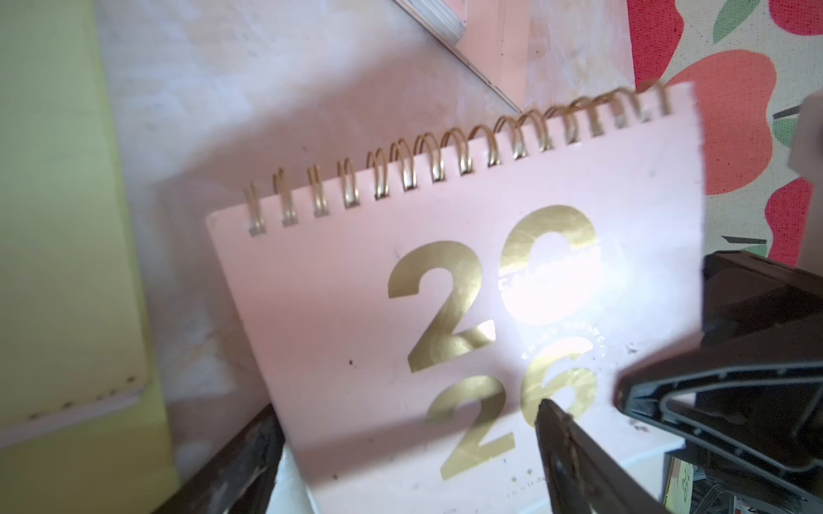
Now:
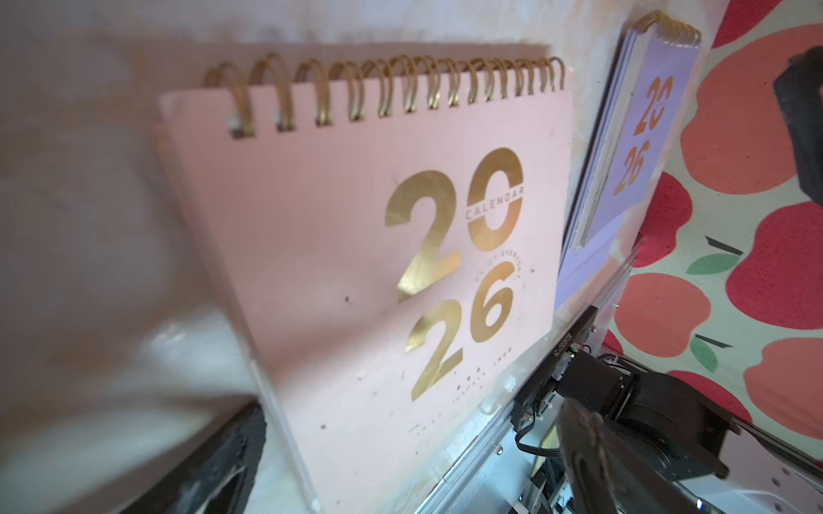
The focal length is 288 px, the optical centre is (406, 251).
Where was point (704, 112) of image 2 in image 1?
hidden
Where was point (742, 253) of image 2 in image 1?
[765, 240]
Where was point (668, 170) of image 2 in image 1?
hidden
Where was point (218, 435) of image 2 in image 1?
on the gripper
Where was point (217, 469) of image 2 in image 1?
on the gripper
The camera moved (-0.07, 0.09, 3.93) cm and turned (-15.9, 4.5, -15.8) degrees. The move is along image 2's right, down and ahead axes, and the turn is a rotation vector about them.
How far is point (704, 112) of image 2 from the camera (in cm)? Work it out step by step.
Match in image 1: hidden, so can't triangulate
Depth by eye ≈ 40.9 cm
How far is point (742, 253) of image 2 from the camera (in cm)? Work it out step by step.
Match in image 1: (765, 240)
Lens distortion: small
Corrected for the turn = (765, 240) rotated by (15.9, -4.5, 15.8) degrees = (714, 252)
Parallax in x = 714 - 742 = -28 px
Pixels from centre = 714 - 406 = 308 px
Depth = (focal length * move right - pixels from centre * move ahead) / parallax = (288 * (-0.07) - 308 * 3.93) / (-28) = (-20.16 - 1210.44) / (-28) = -1230.6 / (-28) = 43.9 cm
